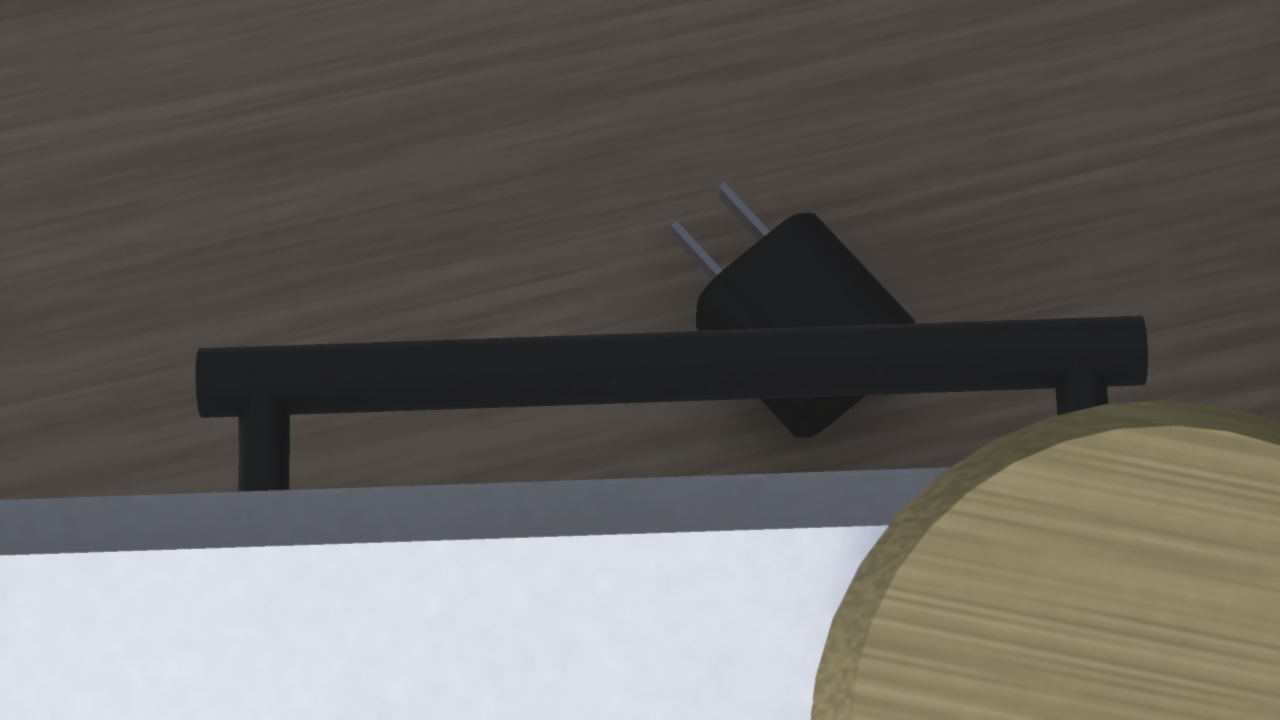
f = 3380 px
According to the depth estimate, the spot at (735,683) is 45.5 cm from the camera.
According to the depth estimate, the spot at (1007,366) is 52.1 cm from the camera.
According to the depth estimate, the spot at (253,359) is 52.3 cm from the camera.
